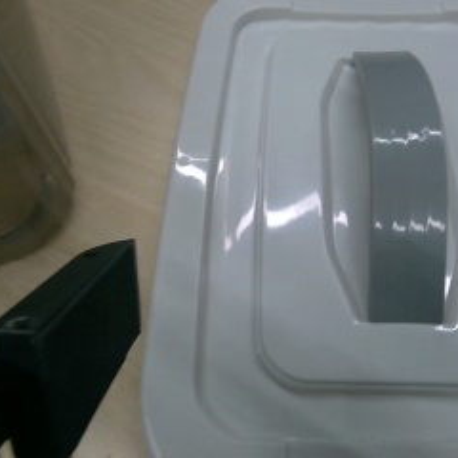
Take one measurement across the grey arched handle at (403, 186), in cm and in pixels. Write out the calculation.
Physical size ≈ 10.7 cm
Endpoints: (396, 51), (412, 322)
Size in the image = sqrt((412 - 396)^2 + (322 - 51)^2) = 271 px
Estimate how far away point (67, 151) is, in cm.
18.5
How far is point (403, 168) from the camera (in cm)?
13.8
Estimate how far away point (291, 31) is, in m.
0.22
